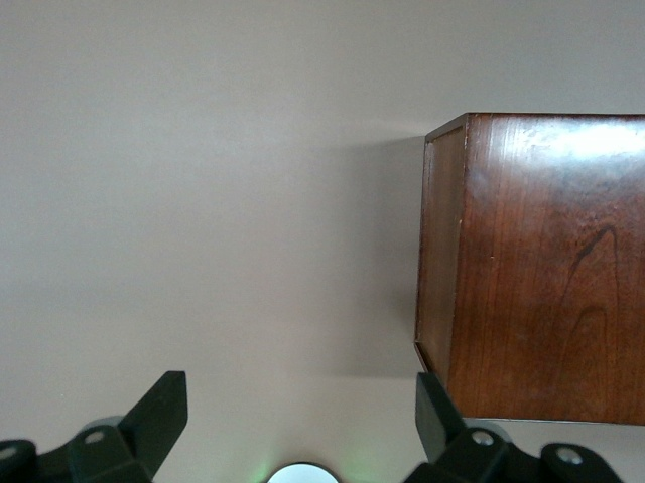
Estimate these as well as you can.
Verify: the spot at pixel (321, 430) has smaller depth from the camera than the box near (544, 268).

no

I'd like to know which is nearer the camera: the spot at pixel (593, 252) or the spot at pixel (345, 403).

the spot at pixel (593, 252)

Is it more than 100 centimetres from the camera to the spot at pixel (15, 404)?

no

